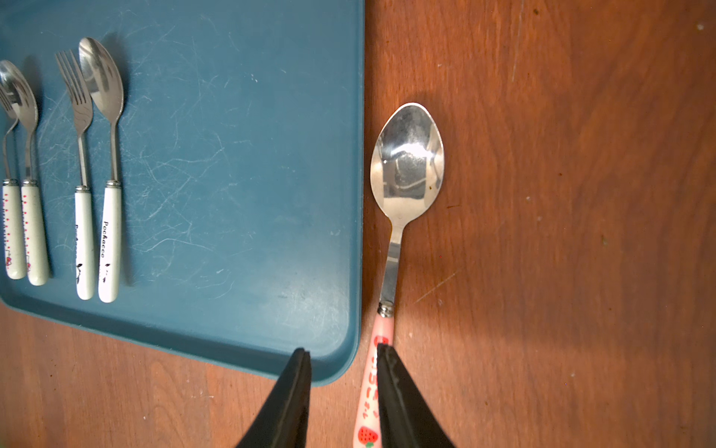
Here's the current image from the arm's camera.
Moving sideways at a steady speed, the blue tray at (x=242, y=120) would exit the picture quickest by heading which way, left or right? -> left
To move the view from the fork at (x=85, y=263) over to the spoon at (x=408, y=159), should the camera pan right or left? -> right
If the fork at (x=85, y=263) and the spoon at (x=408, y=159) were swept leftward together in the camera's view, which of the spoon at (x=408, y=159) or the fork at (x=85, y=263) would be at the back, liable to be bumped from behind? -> the spoon
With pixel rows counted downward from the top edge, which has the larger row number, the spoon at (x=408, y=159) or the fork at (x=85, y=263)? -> the fork
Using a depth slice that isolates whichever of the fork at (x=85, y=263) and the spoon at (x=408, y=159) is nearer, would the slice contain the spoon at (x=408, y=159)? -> yes
